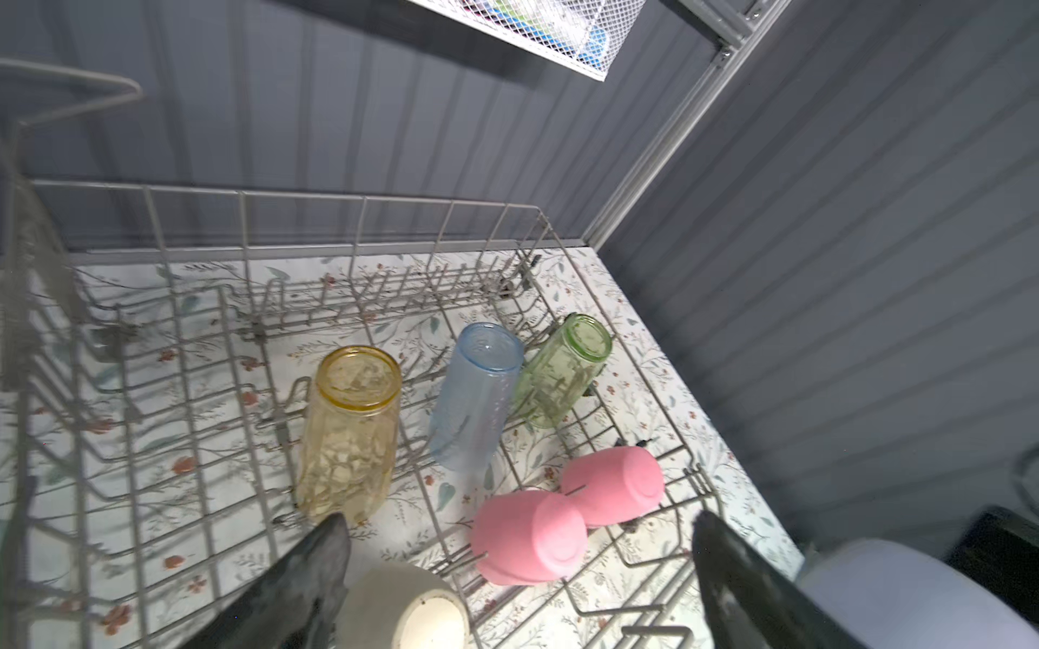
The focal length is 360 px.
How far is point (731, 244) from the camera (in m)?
0.70
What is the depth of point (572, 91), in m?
0.56
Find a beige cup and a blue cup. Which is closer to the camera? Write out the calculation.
Beige cup: pixel (402, 609), depth ≈ 22.9 cm
Blue cup: pixel (474, 402), depth ≈ 34.5 cm
Depths: 22.9 < 34.5
Closer: beige cup
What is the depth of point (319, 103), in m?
0.41
